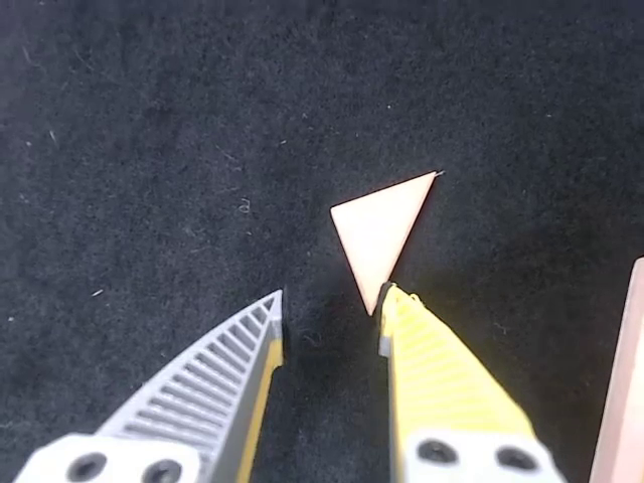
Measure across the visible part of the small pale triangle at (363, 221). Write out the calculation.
Physical size ≈ 2.6 cm
Opposite edges: (333, 206), (405, 242)
Size in the image = sqrt((405 - 333)^2 + (242 - 206)^2) = 80 px
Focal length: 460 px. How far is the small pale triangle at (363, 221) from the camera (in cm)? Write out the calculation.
Depth = focal length * physical size / size in the image = 460 * 2.6 / 80 = 14.9 cm
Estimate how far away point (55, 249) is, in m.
0.15
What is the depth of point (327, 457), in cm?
14.5
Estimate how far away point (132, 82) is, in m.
0.15
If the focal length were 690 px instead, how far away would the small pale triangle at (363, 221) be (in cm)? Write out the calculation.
Depth = focal length * physical size / size in the image = 690 * 2.6 / 80 = 22.4 cm
